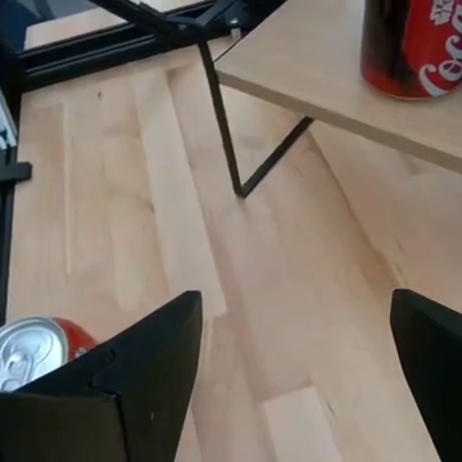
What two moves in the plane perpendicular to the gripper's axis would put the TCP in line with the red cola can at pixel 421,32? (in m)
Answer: Right by 0.073 metres, up by 0.078 metres.
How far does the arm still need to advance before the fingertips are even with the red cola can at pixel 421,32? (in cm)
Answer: 14.8 centimetres.
